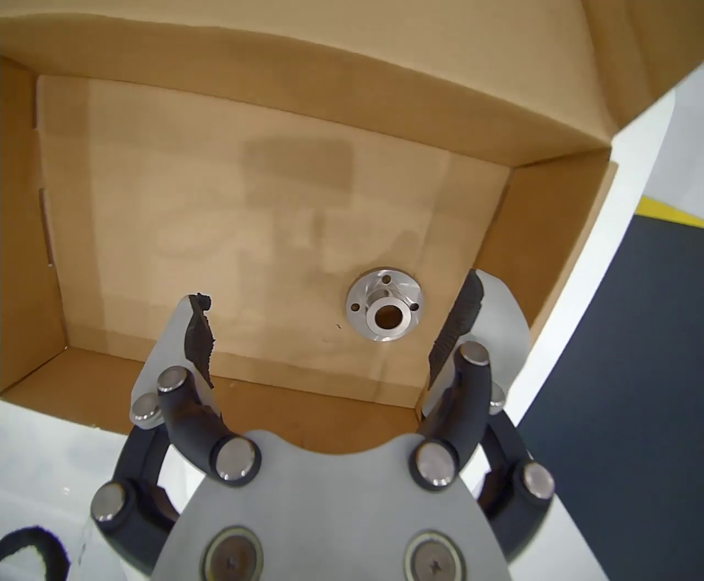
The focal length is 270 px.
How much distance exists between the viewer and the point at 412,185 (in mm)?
167

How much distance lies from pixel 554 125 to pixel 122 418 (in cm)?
28.3

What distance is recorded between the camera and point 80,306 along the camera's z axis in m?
0.198

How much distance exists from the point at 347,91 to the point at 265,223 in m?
0.092

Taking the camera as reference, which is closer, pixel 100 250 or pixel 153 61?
pixel 153 61

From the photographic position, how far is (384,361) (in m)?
0.212

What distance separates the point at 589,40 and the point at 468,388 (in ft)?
0.558

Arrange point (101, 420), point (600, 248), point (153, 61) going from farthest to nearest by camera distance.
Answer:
1. point (600, 248)
2. point (101, 420)
3. point (153, 61)

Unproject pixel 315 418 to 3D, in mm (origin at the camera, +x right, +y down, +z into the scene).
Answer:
(-17, 106, 201)

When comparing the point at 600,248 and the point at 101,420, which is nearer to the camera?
the point at 101,420

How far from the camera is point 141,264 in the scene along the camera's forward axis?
0.615 ft

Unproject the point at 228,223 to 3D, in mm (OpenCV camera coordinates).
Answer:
(-73, -38, 176)

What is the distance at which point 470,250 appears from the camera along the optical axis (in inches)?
7.07

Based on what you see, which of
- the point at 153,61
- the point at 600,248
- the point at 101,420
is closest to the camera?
the point at 153,61

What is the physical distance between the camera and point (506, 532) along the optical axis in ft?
0.179

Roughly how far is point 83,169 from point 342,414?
24.8cm

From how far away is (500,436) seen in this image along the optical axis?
78 mm

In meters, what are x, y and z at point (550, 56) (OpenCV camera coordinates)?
(0.091, -0.095, 0.101)

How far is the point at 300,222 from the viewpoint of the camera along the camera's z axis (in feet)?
0.575

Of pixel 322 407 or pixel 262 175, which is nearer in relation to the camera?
pixel 262 175

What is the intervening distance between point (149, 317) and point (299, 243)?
0.131 meters

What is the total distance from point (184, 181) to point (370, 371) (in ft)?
0.628

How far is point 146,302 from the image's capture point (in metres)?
0.198
